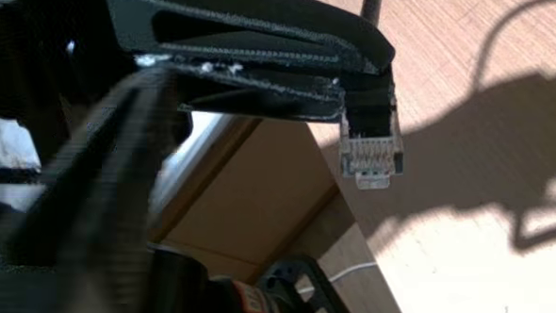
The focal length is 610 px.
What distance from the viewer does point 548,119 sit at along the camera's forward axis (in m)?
0.343

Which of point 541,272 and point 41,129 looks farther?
point 541,272

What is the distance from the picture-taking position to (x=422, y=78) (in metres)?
0.436

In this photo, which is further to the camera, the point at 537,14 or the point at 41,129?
the point at 537,14

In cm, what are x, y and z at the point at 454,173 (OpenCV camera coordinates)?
(11.4, 1.1, 38.8)

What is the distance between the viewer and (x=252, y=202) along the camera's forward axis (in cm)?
127.8

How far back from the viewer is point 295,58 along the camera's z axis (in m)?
0.129

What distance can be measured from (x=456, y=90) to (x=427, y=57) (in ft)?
0.140

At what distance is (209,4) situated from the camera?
5.31 inches

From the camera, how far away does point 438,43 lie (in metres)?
0.433

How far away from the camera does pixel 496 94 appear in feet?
1.244

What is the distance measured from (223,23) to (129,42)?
0.094 feet

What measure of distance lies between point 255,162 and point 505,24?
85.6 centimetres

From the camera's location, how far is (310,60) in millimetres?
128

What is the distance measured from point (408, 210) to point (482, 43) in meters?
0.124

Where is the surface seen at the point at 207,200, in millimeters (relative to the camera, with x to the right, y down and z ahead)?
(-139, 84, 1243)

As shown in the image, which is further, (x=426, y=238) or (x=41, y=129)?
(x=426, y=238)
